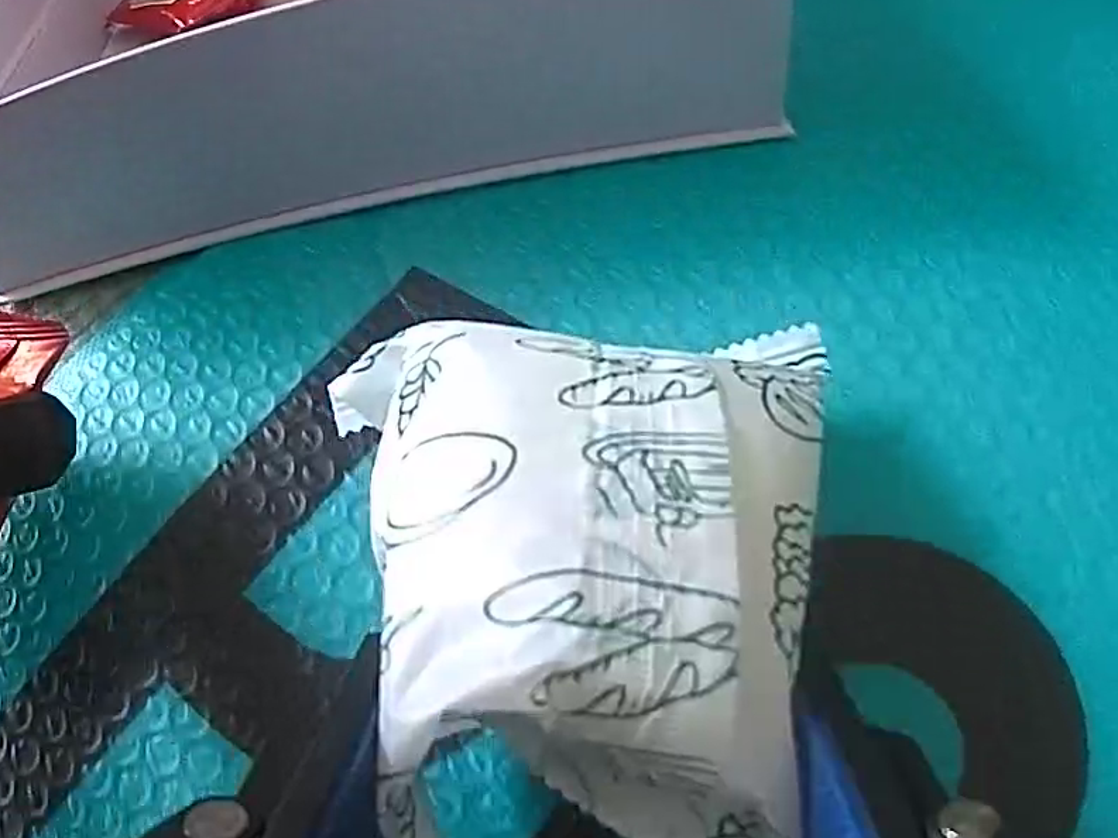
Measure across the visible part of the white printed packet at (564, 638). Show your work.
Actual span ≈ 5.2 cm
Opposite edges: (382, 639), (800, 638)
Apparent span = √((800 − 382)² + (639 − 638)²) = 418 px
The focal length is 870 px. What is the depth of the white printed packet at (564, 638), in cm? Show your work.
Depth = focal length × actual span ÷ apparent span = 870 × 5.2 ÷ 418 = 10.8 cm
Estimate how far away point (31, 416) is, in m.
0.136
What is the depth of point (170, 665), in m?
0.149
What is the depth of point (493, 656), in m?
0.097
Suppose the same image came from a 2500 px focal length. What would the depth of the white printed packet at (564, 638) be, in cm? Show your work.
Depth = focal length × actual span ÷ apparent span = 2500 × 5.2 ÷ 418 = 31.1 cm
